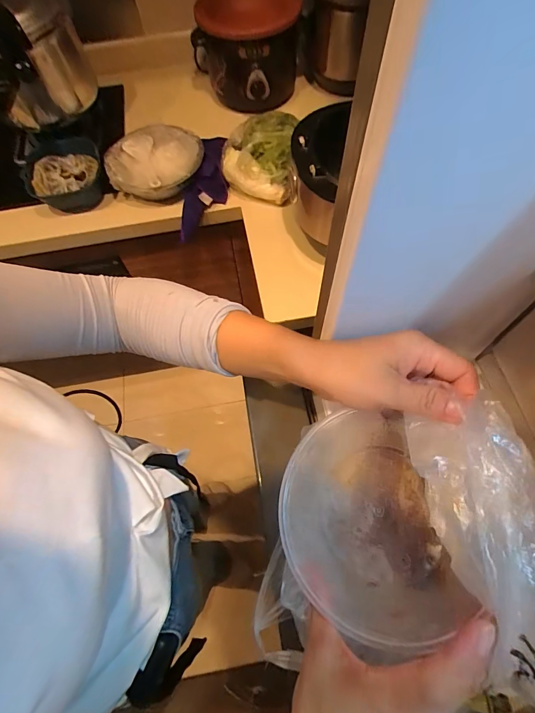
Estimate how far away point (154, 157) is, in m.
0.772
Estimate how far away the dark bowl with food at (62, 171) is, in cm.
78.2
